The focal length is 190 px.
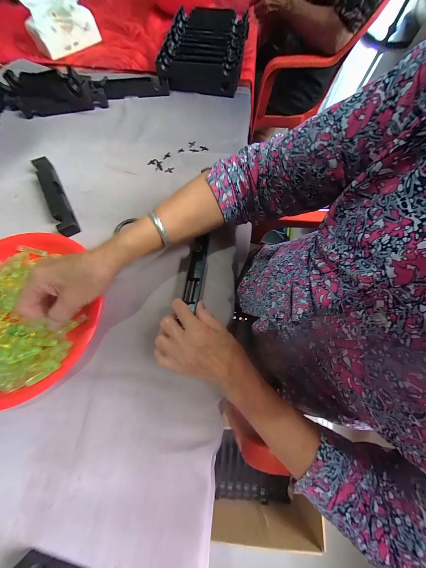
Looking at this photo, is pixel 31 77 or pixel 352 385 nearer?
pixel 352 385

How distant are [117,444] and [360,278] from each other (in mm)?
343

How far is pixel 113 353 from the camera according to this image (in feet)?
0.932

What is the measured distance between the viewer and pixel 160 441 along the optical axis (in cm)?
24.7

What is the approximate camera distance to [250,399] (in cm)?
23.4

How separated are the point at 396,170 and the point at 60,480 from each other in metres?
0.495

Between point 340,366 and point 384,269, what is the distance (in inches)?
4.30

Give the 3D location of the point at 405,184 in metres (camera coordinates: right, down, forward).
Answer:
(0.160, -0.083, 0.162)

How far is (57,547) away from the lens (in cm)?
21.7

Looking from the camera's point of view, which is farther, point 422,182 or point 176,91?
point 176,91

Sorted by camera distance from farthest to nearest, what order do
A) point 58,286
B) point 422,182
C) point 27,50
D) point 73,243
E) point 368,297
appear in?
point 27,50 > point 73,243 > point 58,286 > point 368,297 > point 422,182

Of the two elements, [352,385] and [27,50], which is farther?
[27,50]

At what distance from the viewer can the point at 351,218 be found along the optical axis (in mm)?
213

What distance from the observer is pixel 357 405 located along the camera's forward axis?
20.3 cm

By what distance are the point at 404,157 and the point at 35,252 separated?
19.65 inches

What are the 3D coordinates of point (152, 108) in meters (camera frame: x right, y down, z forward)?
(-0.154, -0.447, 0.495)

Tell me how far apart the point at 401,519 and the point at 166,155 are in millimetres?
626

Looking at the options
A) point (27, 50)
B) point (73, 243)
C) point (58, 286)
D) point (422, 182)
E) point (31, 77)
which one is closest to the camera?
point (422, 182)

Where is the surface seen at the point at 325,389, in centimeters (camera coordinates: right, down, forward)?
(15.6, 14.6, 26.9)

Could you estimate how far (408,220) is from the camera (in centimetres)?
16.3

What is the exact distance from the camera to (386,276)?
172mm

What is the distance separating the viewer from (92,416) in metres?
0.260

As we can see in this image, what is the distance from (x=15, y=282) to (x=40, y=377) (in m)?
0.168
